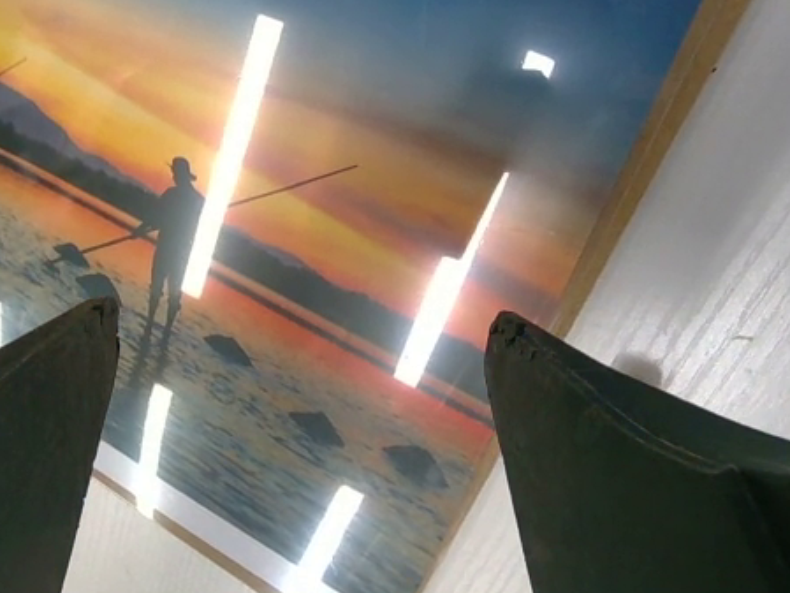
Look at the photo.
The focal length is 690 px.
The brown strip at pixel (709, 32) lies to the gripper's right.
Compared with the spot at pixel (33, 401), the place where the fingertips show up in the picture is higher.
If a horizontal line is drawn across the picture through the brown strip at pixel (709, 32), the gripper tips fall below it.
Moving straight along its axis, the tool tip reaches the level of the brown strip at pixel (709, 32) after 5.6 centimetres.
